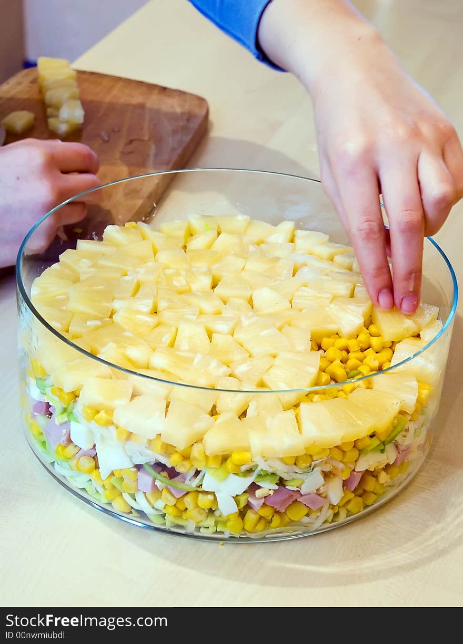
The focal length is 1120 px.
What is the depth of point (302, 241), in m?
0.713
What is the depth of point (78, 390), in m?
0.554
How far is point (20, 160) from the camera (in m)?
0.762
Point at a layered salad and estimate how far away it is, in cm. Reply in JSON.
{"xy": [225, 376], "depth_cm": 57.5}
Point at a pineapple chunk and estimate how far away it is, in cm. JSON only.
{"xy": [293, 371], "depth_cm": 57.4}
